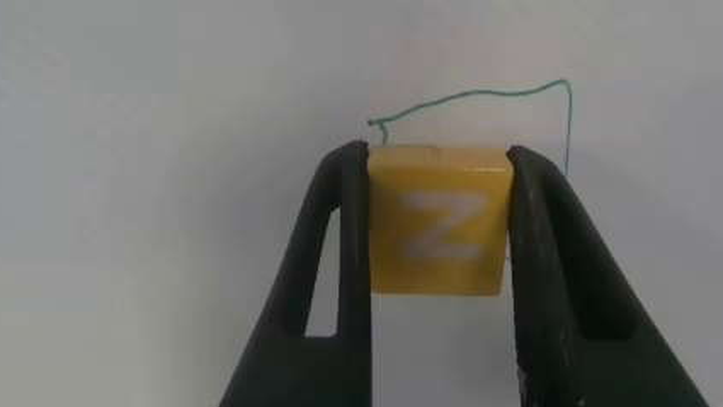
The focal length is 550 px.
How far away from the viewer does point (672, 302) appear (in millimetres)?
162

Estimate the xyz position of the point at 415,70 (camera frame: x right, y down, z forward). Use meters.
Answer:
(0.013, -0.032, 0.134)

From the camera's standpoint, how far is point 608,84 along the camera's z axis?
0.439 feet

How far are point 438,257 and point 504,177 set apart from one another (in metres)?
0.023

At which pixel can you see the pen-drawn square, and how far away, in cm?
(509,106), 13.7 cm

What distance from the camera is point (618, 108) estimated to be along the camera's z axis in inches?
5.37

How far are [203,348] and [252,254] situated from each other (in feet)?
0.124

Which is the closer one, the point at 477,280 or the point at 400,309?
the point at 477,280

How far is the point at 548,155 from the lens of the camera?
14.2 cm

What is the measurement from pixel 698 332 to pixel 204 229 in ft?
0.500

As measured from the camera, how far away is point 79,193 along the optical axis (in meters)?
0.150

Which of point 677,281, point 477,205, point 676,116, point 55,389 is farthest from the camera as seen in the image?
point 55,389

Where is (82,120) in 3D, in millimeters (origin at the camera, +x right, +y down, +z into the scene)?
(-70, -21, 141)

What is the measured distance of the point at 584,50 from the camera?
13.0cm

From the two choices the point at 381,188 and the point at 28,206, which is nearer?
the point at 381,188

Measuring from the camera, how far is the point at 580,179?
145mm

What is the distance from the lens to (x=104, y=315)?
16.8cm
